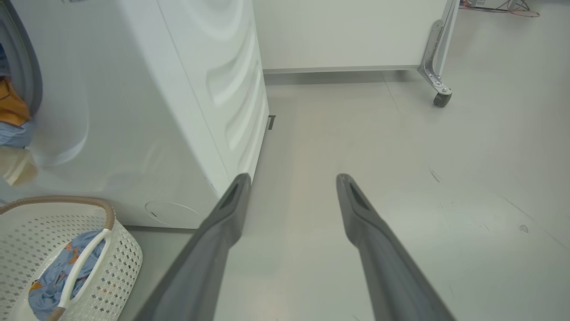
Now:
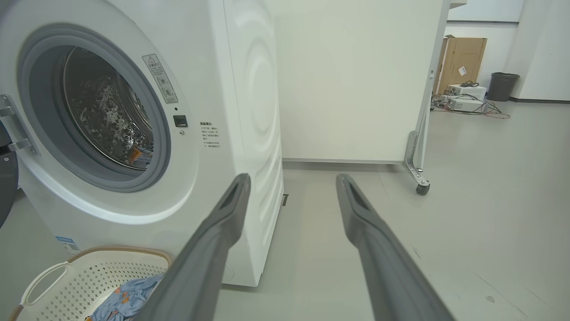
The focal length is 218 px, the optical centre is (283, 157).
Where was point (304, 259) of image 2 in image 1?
[296, 192]
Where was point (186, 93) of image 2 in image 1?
out of view
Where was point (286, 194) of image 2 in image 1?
[272, 115]
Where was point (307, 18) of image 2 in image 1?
out of view
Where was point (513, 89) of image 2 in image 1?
out of view
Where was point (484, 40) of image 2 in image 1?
out of view
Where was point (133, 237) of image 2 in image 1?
[56, 185]
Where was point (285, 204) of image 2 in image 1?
[272, 128]
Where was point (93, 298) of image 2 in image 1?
[42, 256]
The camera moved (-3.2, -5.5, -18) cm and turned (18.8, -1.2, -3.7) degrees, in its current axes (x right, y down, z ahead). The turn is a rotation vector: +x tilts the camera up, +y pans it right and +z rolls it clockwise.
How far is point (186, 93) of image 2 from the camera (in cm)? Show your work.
Match in image 1: out of view, so can't triangulate
Depth by eye: about 34.4 cm
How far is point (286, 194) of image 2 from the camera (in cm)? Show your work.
Match in image 1: (272, 115)
Lens distortion: small
With the camera's turn undone = (272, 115) rotated by (-18.8, 1.2, 3.7) degrees = (277, 187)
Shift in x = 277 - 286 = -9 px, too small to triangulate
Depth by eye: about 94.8 cm
